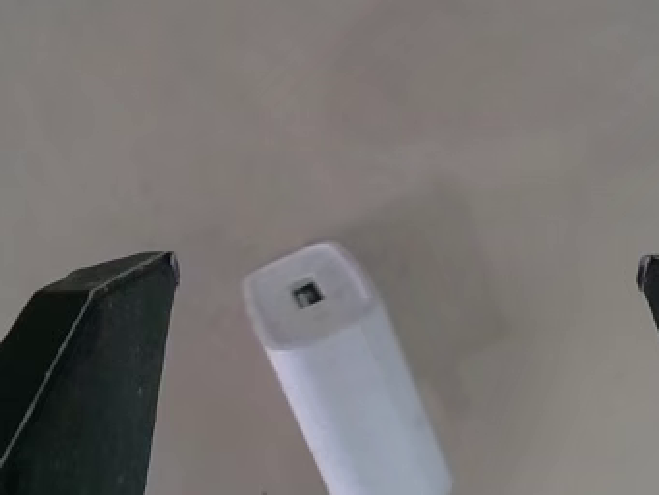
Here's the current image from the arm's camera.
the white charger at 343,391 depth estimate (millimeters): 127
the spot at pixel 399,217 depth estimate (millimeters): 154
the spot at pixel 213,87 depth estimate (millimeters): 138
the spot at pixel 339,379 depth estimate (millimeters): 126
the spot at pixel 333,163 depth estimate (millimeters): 148
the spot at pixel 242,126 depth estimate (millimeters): 142
